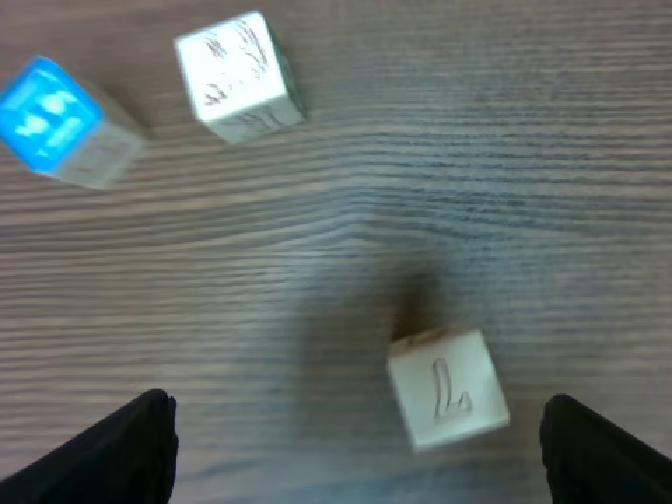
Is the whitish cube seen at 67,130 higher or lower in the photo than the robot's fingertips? higher
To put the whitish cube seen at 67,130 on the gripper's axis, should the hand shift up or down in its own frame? up
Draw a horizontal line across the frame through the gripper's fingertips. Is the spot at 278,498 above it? no
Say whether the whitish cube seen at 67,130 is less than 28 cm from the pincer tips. yes
